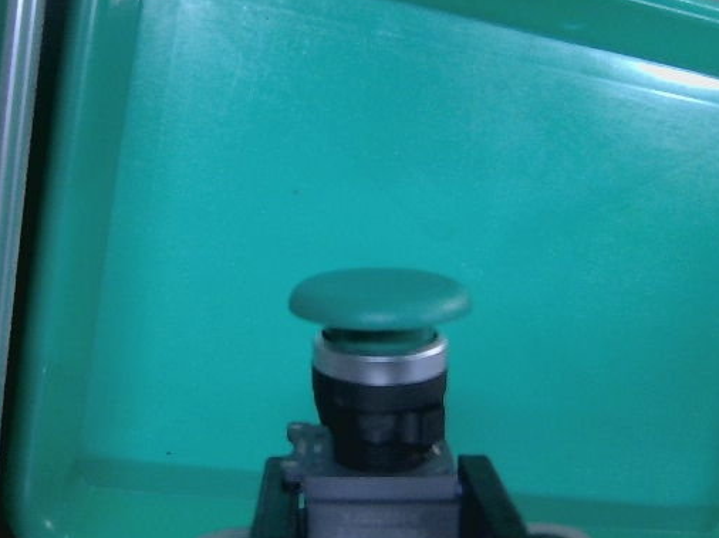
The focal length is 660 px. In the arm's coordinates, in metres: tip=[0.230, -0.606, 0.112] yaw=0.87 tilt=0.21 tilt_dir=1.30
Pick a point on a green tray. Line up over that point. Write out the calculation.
Green tray: at (307, 95)
Where the gripper would land: (376, 496)
Offset right in the picture ~ 0.003 m
Offset up in the picture ~ 0.120 m
Picture right, in the arm's axes = (cos(yaw), sin(yaw)) = (cos(0.87), sin(0.87)) = (0.645, 0.764)
Picture up, in the arm's axes = (-sin(yaw), cos(yaw)) = (-0.764, 0.645)
Move = offset right * picture right + offset up * picture up = 0.003 * (0.645, 0.764) + 0.120 * (-0.764, 0.645) = (-0.090, 0.080) m
New position = tip + move = (0.230, -0.606) + (-0.090, 0.080) = (0.140, -0.526) m
Length of the move = sqrt((-0.090)**2 + 0.080**2) = 0.120 m
Lined up before the move (within 0.02 m)? 0.120 >= 0.02, so no
